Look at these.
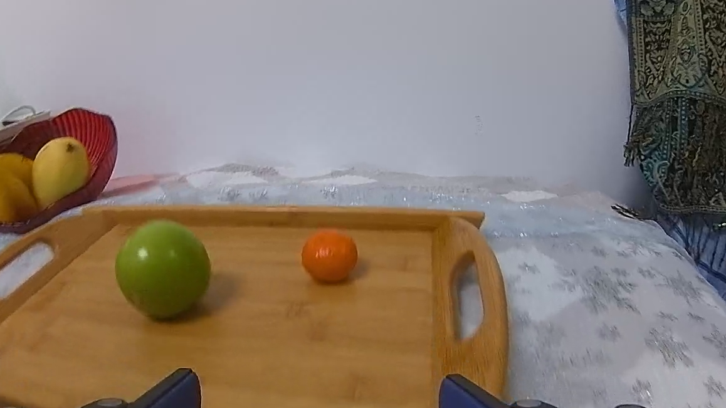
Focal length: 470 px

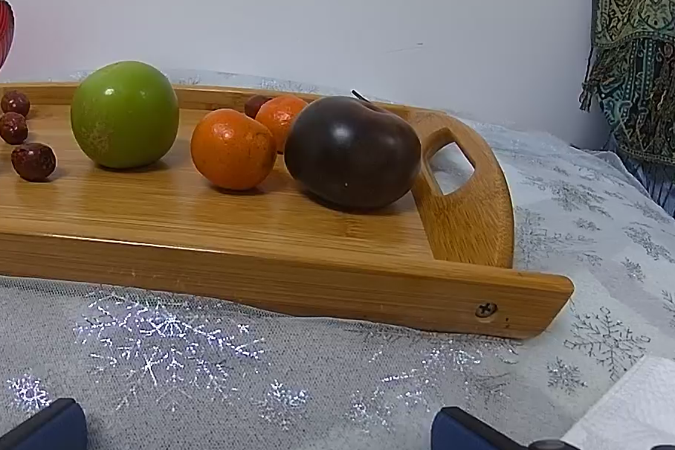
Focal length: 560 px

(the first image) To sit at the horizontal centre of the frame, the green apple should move right.
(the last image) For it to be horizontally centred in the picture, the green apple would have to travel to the right.
